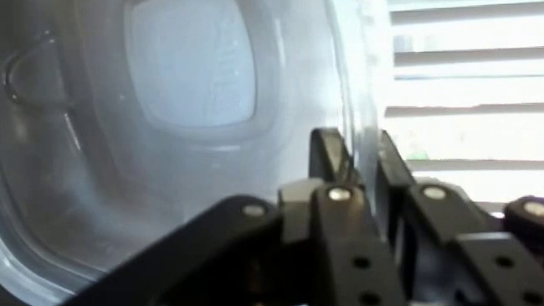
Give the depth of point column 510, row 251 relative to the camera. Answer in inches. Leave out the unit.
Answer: 4.1
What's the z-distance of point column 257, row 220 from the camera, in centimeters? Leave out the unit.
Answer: 11.9
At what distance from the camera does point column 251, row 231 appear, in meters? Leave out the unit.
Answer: 0.115
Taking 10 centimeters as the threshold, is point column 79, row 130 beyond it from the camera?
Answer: Yes
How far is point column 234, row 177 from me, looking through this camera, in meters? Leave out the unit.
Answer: 0.239
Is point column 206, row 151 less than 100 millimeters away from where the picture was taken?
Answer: No
